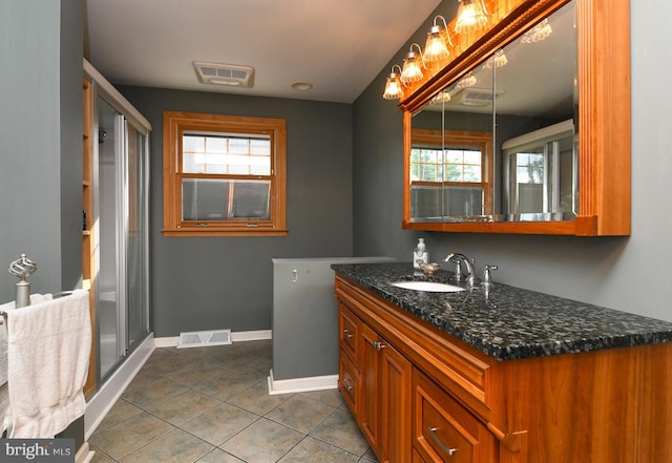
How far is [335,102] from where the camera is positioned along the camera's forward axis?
394 centimetres

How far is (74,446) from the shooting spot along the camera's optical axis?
163 cm

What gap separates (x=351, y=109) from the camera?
3.99 meters

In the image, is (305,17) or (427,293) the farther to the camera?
(305,17)

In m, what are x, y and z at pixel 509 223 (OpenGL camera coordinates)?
(0.73, 0.04, -1.47)

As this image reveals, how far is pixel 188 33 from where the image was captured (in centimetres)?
248

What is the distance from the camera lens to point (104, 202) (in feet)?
8.36

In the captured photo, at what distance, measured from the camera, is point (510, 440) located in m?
0.82

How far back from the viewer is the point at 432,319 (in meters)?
1.08

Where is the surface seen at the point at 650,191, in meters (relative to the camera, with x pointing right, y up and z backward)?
(0.94, 0.12, -1.05)

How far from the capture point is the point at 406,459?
1.35 metres

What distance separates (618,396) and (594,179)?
0.62 meters

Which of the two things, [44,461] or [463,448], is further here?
[44,461]

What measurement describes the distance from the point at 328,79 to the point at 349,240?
1.72 m

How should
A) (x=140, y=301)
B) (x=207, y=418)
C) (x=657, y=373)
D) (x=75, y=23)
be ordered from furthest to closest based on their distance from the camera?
(x=140, y=301) → (x=207, y=418) → (x=75, y=23) → (x=657, y=373)

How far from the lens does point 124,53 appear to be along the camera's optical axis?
109 inches

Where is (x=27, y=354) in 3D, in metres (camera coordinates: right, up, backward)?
(-0.98, -0.39, -1.12)

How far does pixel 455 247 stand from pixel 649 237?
1.05 meters

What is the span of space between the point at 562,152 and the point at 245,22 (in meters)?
2.13

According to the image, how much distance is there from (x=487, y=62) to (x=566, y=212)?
2.72ft

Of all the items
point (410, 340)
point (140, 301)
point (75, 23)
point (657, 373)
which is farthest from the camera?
point (140, 301)

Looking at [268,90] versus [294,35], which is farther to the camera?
[268,90]

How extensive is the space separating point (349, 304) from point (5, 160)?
184cm
